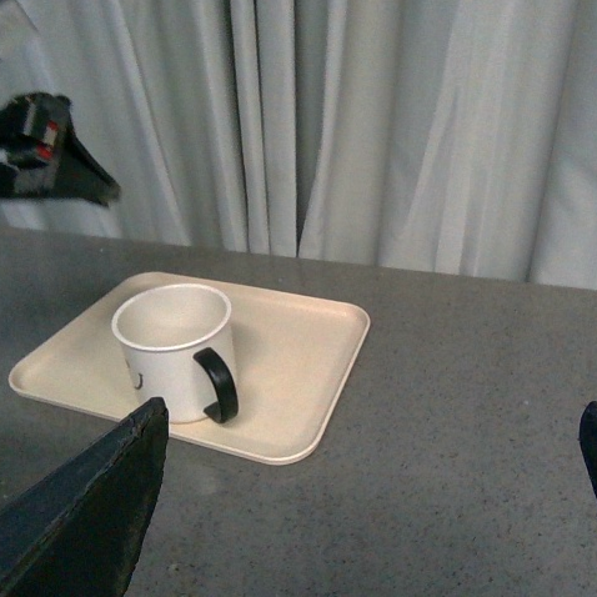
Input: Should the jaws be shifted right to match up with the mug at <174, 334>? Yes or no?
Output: no
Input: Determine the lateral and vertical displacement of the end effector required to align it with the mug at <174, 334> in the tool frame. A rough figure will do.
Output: left 0.16 m / down 0.19 m
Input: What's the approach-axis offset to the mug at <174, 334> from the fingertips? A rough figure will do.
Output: 0.31 m
